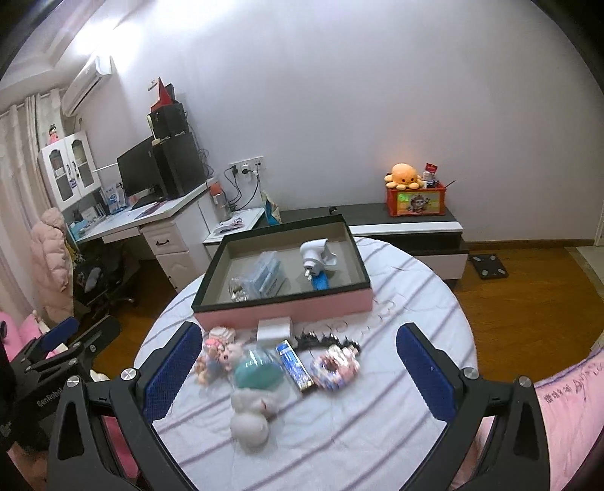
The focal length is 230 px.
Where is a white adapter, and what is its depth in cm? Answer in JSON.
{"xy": [273, 329], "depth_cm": 32.6}
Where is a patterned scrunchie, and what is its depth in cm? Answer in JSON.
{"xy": [333, 368], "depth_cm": 25.4}
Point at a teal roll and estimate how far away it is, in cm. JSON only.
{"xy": [256, 373], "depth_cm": 25.3}
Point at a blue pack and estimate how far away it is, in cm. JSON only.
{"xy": [294, 363], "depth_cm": 27.8}
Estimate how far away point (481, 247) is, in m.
1.351
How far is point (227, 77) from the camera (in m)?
1.053
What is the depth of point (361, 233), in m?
1.116
